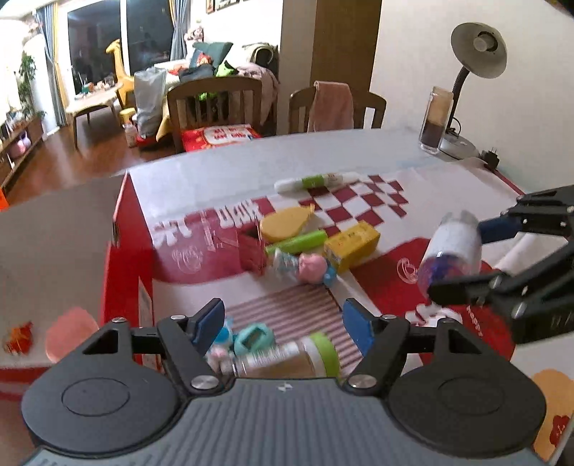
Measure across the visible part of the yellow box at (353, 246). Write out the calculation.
Real span ≈ 3.9 cm
Endpoints: (344, 231), (361, 259)
Span in the image = √((361 − 344)² + (259 − 231)²) = 33 px
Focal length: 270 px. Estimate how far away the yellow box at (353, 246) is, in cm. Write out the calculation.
Distance from the camera = focal length × real span ÷ span in the image = 270 × 3.9 ÷ 33 = 31.9 cm
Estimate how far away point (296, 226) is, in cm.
33.2
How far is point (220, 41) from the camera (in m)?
2.680
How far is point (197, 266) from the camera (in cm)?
29.7
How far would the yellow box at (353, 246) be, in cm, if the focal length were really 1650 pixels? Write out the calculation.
Distance from the camera = focal length × real span ÷ span in the image = 1650 × 3.9 ÷ 33 = 195.0 cm
